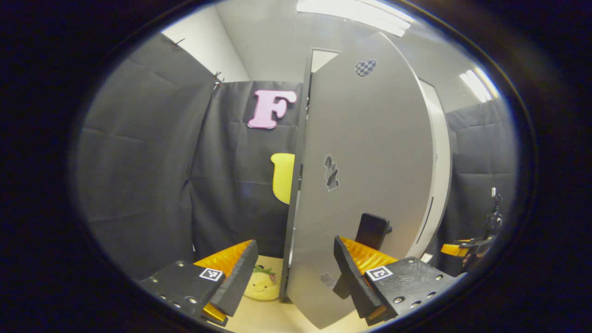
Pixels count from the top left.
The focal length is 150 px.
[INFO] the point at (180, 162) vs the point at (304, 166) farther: point at (180, 162)
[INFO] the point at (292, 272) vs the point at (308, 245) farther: point at (292, 272)
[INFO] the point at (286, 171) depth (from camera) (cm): 83.2
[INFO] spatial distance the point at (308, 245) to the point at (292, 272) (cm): 15.3
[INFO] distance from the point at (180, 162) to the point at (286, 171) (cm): 65.8
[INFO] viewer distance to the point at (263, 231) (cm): 79.5
